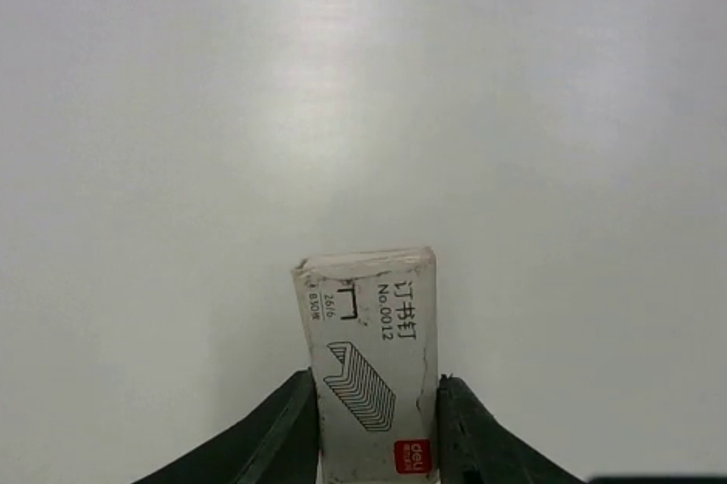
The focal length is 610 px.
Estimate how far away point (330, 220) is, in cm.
19.0
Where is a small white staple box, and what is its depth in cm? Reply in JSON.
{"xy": [370, 353], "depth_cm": 13.0}
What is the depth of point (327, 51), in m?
0.182
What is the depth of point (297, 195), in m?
0.188
